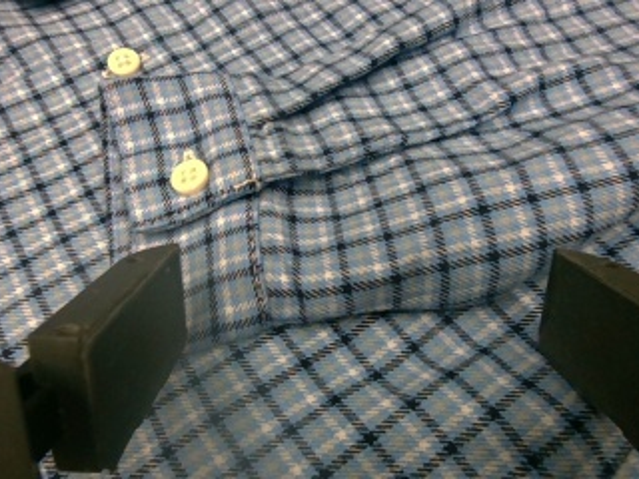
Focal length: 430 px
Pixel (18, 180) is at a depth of 4.9 in.
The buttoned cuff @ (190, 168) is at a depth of 4.4 in.
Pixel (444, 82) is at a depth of 5.1 in.
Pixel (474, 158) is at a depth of 4.2 in.
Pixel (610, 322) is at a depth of 2.7 in.
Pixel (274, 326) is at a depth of 4.0 in.
